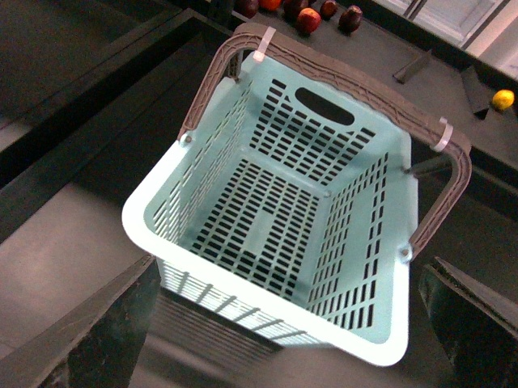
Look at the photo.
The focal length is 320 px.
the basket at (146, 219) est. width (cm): 28.3
